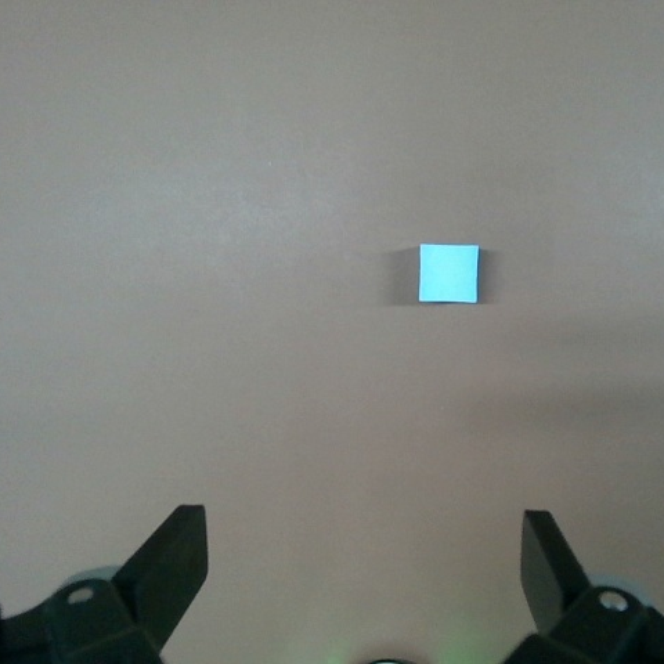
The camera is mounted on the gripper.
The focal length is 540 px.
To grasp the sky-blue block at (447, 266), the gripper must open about 6 cm.
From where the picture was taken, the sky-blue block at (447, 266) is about 56 cm away.
